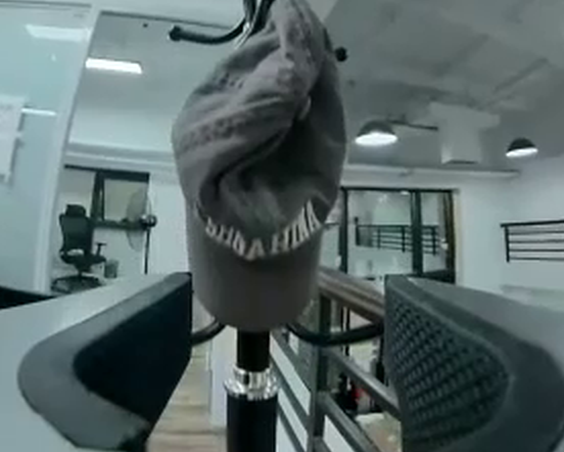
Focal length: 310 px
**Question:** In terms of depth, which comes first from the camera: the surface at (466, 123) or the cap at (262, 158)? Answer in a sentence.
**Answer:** Checking the surface at (466, 123) against the cap at (262, 158), the one with less depth is the cap at (262, 158).

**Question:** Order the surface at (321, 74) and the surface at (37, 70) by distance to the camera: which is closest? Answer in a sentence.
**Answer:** Comparing the surface at (321, 74) and the surface at (37, 70), the smaller distance from the camera belongs to the surface at (321, 74).

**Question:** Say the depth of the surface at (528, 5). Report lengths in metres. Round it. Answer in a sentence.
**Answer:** From the lens, the surface at (528, 5) is about 2.0 metres away.

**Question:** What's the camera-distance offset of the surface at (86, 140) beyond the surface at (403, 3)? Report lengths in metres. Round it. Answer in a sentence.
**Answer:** How much farther the surface at (86, 140) is than the surface at (403, 3) from the camera: 1.5 metres.

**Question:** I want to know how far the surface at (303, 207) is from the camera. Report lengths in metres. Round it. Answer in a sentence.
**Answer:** From the viewpoint of this photo, the surface at (303, 207) is 0.2 metres away.

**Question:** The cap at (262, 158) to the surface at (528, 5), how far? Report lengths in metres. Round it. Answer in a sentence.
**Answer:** A straight line from the cap at (262, 158) to the surface at (528, 5) would be 3.6 metres long.

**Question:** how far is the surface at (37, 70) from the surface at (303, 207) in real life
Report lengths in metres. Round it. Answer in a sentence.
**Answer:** Measured in 3D, the distance from the surface at (303, 207) to the surface at (37, 70) is 2.0 metres.

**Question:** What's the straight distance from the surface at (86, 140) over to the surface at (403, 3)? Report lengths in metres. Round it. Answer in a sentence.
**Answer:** Taking depth into account, the surface at (86, 140) and the surface at (403, 3) are 4.2 metres apart.

